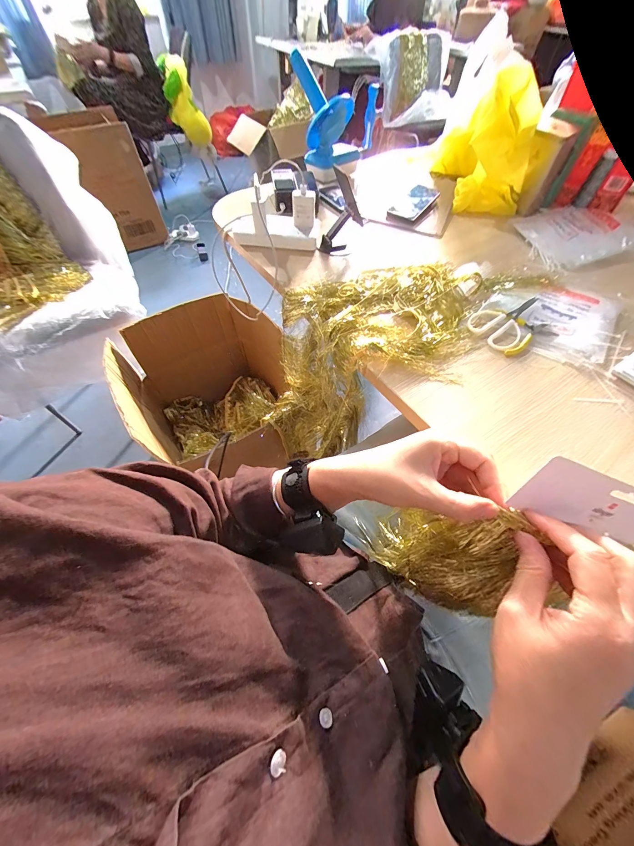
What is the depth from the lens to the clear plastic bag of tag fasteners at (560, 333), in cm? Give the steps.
Edges: (484, 305), (612, 338)
True size across the line of sight ≈ 23.6 cm
Size in the image = √((612 − 484)² + (338 − 305)²) = 132 px
Focal length ≈ 300 px
Distance from the camera = focal length × true size / size in the image = 300 × 23.6 / 132 = 53.6 cm
